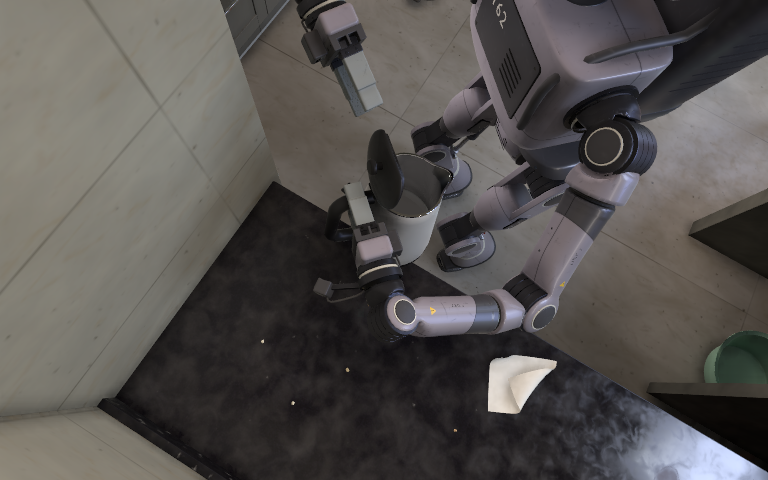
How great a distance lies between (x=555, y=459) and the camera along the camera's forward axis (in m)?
0.960

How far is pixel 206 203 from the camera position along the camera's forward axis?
0.846 m

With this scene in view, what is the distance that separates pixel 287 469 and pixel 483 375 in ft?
1.424

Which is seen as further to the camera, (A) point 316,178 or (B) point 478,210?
(A) point 316,178

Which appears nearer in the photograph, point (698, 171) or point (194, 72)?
point (194, 72)

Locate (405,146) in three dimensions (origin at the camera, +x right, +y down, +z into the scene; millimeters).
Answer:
(90, -391, 1984)

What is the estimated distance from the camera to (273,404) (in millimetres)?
949

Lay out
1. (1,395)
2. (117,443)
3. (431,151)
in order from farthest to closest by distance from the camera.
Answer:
(431,151) → (117,443) → (1,395)

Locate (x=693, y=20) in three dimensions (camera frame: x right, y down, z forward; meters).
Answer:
(0.446, -0.316, 0.683)

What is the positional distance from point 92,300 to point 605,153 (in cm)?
78.5

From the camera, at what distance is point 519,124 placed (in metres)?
0.832

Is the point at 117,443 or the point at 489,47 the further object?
the point at 489,47

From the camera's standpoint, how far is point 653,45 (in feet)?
2.235

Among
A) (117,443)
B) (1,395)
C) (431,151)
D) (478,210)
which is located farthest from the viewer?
(431,151)

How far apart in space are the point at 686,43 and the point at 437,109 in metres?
1.382

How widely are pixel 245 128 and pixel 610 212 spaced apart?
2.052 ft

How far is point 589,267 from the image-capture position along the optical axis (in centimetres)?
189.5

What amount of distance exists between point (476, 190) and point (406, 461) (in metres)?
1.247

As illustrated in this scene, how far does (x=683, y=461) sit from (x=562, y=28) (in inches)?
35.09

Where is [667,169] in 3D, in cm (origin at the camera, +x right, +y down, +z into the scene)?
(122.5, -30.5, 204.8)

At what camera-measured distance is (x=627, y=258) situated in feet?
6.293

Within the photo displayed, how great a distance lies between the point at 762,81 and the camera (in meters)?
2.218

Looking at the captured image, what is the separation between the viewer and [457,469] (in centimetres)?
94.1
